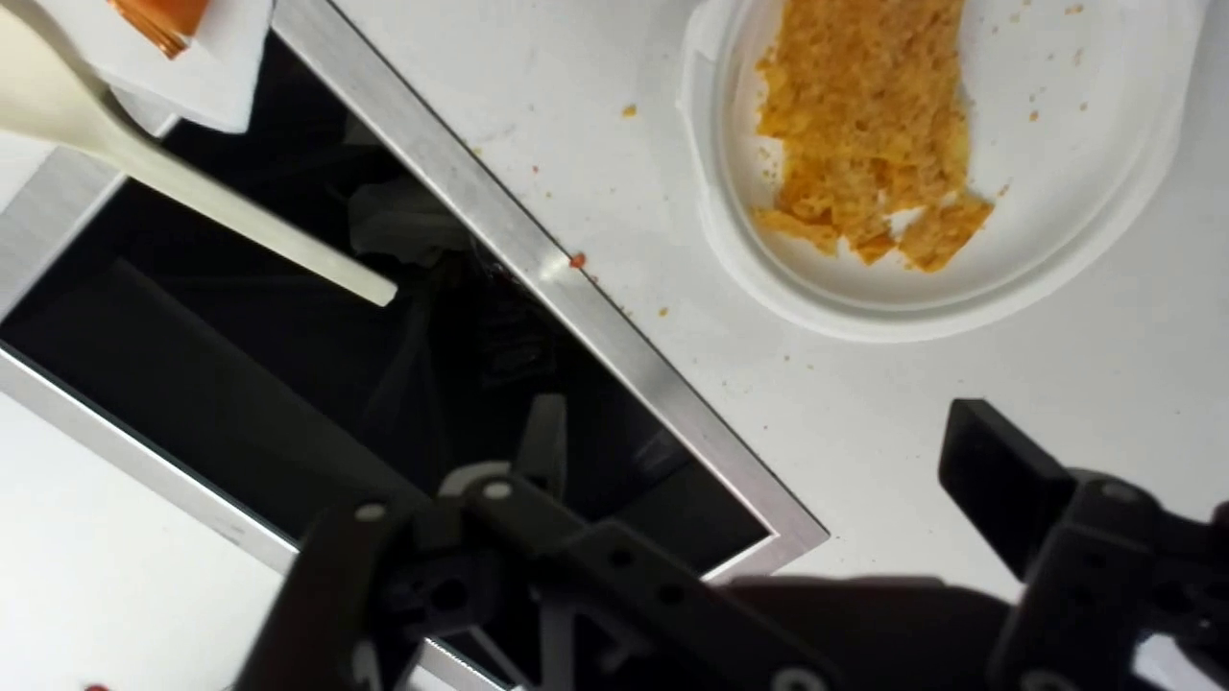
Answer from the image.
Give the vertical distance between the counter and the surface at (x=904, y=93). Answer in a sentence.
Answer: It's 0.016 metres up.
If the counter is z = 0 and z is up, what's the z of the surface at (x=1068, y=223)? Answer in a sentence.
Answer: Its height is 0.000 metres.
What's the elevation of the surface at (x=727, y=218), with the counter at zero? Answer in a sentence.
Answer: Its height is 0.019 metres.
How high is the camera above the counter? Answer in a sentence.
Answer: The camera is at 0.222 metres.
